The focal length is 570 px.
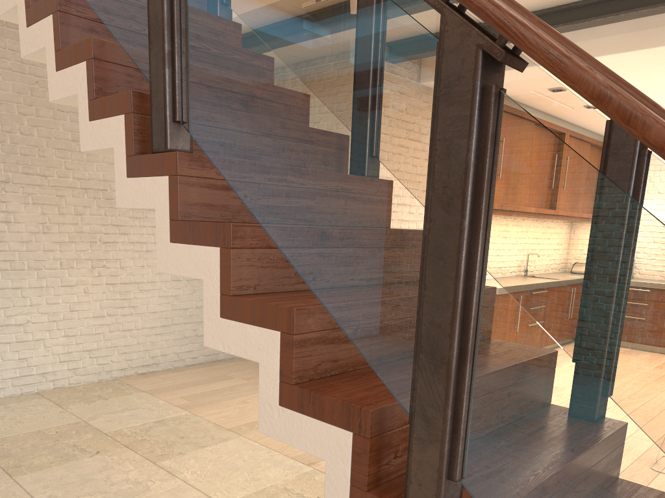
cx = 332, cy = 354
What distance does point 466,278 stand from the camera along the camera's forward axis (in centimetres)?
105

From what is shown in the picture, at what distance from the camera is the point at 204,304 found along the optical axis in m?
1.60

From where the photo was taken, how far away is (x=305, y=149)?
1312 millimetres

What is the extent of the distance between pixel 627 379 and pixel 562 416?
13 centimetres

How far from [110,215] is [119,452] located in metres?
2.37

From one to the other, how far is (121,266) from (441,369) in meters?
4.68

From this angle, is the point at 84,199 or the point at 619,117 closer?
the point at 619,117

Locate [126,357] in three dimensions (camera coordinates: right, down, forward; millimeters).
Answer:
(-1949, 31, 5368)

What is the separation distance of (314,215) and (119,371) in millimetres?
4501

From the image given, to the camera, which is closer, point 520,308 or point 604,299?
point 604,299

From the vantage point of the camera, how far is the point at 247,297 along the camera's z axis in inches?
58.5

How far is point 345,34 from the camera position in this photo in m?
1.19

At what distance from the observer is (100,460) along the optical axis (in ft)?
11.6

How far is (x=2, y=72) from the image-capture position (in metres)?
4.23

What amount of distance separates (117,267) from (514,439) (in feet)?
15.7

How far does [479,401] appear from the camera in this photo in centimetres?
109

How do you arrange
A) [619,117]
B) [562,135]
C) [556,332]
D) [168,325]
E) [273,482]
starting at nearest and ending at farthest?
[619,117]
[556,332]
[562,135]
[273,482]
[168,325]

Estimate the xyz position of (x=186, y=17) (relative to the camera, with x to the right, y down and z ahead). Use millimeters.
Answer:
(-400, -927, 1554)

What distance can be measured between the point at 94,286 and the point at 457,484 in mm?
4598

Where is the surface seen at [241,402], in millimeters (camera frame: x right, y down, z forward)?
(-765, 406, 4781)

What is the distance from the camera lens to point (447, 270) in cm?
105

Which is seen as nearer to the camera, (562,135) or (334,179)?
(334,179)

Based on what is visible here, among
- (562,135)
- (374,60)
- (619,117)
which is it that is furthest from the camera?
(562,135)
